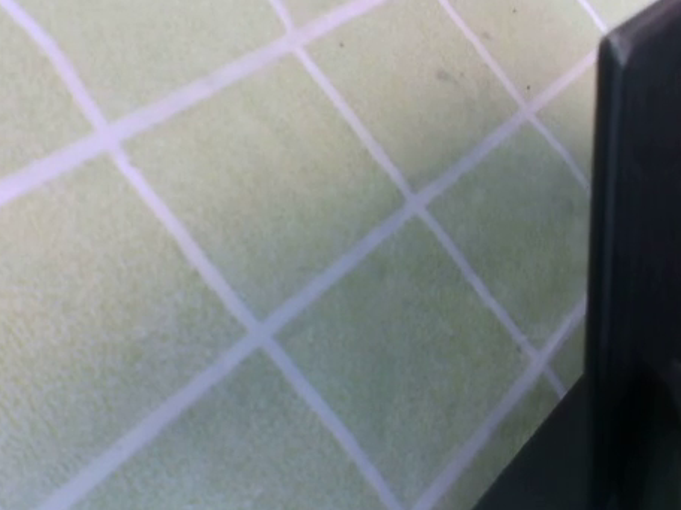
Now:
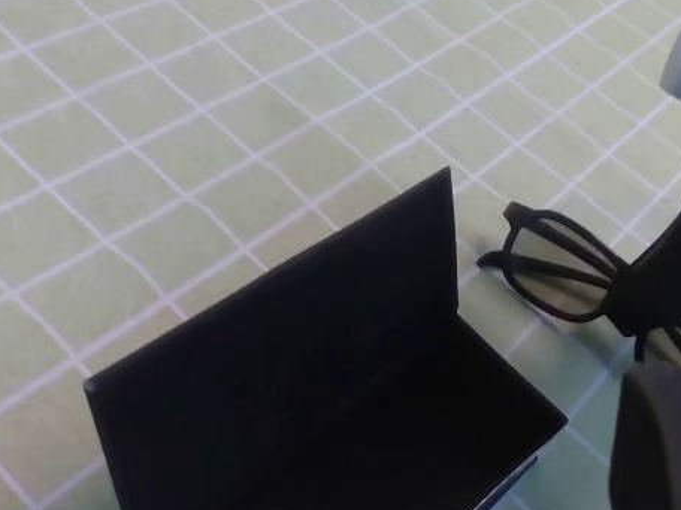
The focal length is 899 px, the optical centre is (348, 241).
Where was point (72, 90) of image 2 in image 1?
out of view
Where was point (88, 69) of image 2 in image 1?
out of view
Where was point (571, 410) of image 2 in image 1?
out of view
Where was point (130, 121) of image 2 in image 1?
out of view
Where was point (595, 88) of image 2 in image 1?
out of view
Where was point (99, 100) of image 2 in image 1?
out of view
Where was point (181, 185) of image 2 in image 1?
out of view
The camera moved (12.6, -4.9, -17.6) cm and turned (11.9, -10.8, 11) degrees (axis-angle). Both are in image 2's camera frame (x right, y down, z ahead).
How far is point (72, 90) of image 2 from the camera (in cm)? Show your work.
Same point in image 1: out of view, so can't triangulate
Depth ≈ 47.7 cm
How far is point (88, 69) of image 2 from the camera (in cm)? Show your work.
Same point in image 1: out of view, so can't triangulate
Depth ≈ 49.1 cm
